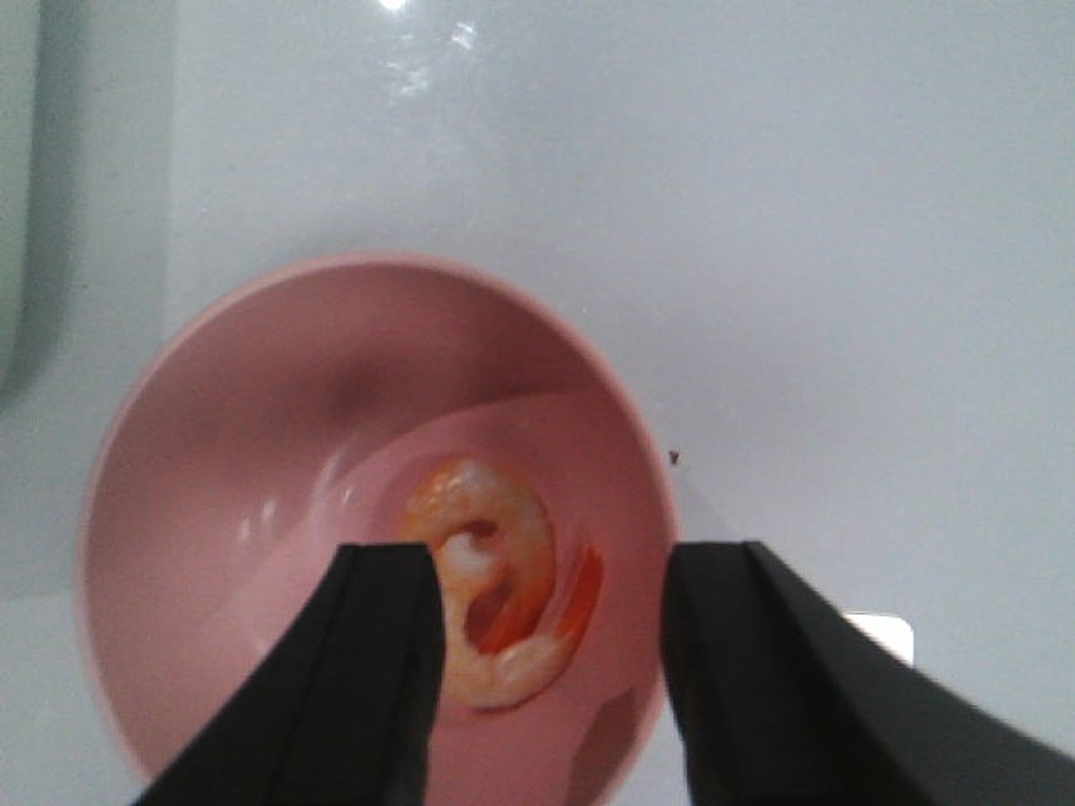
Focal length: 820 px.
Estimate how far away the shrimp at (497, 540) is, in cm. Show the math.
True size ≈ 6.2 cm
Endpoints: (473, 458), (542, 688)
Size in the image = √((542 - 473)² + (688 - 458)²) = 240 px
Distance = focal length · true size / size in the image = 820 · 6.2 / 240 = 21.2 cm
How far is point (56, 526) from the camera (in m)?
0.260
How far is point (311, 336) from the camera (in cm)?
20.9
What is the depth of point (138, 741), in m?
0.189
